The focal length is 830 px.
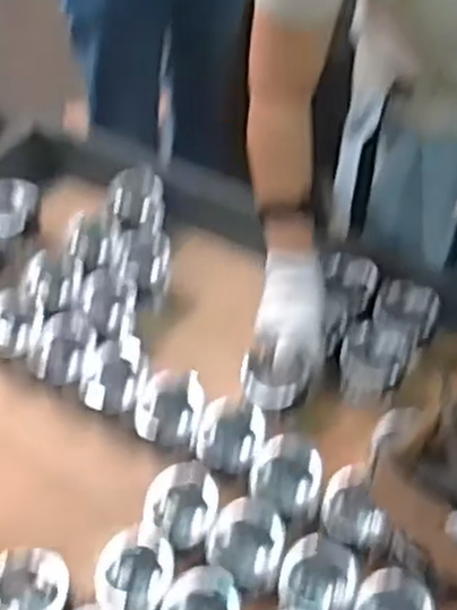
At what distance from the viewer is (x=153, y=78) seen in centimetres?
141.9

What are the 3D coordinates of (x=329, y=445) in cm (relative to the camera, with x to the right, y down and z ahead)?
(13.3, 18.4, 107.5)

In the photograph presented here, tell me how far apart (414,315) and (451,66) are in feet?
1.006

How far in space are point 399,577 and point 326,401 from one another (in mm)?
294

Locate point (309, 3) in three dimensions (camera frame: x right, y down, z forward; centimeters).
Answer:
(8.3, -30.4, 88.3)

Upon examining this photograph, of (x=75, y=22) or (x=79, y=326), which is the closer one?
(x=79, y=326)

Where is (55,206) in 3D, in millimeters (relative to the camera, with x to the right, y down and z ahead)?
(-266, -149, 1314)

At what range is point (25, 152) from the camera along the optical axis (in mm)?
1275

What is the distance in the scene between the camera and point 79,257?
3.781 ft

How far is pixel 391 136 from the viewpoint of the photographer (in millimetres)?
1056

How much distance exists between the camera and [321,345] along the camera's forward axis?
105.3cm

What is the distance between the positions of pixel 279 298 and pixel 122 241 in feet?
0.893

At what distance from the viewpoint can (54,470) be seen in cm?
104.5

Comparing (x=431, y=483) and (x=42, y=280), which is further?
(x=42, y=280)

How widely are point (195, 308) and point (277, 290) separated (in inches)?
7.55

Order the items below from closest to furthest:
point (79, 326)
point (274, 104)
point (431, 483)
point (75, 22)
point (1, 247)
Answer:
point (431, 483)
point (274, 104)
point (79, 326)
point (1, 247)
point (75, 22)

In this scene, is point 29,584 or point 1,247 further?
point 1,247

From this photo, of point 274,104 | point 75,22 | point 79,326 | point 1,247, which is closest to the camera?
point 274,104

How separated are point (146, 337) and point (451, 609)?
0.533 m

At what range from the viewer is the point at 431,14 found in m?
0.886

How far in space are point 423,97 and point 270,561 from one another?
1.842ft

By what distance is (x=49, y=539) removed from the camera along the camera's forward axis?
3.290 ft

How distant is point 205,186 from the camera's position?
1.686 meters
